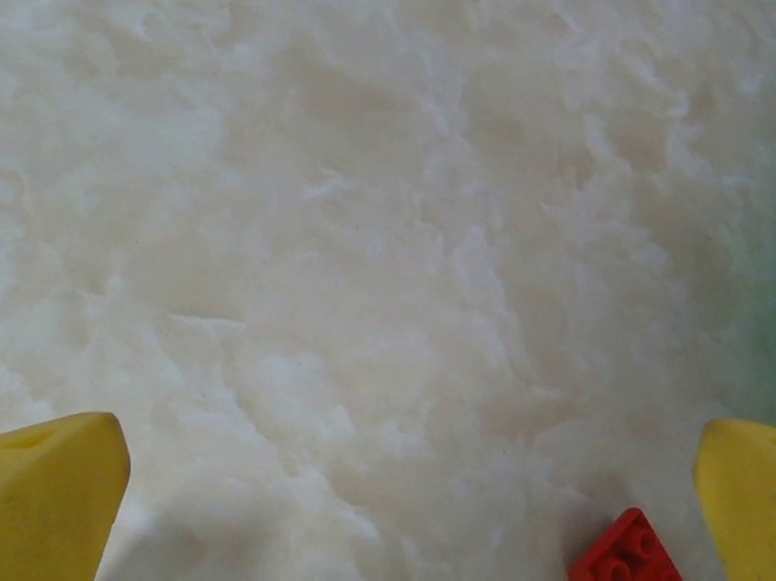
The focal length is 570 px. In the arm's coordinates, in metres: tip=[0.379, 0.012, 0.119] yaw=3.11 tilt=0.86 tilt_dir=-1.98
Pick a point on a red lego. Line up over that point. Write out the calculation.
Red lego: pixel (629, 552)
Going straight down, the gripper lands at: (281, 435)
Error right in the picture: about 0.121 m
Error up in the picture: about -0.038 m
Picture right, in the arm's axes = (cos(yaw), sin(yaw)) = (cos(3.11), sin(3.11)) = (-1.000, 0.032)
Picture up, in the arm's axes = (-sin(yaw), cos(yaw)) = (-0.032, -1.000)
Move = error right * picture right + error up * picture up = 0.121 * (-1.000, 0.032) + (-0.038) * (-0.032, -1.000) = (-0.120, 0.042) m
New position = tip + move = (0.379, 0.012) + (-0.120, 0.042) = (0.259, 0.054) m
Distance to move = sqrt((-0.120)^2 + 0.042^2) = 0.127 m
Already lined up (within 0.02 m)? 0.127 >= 0.02, so no
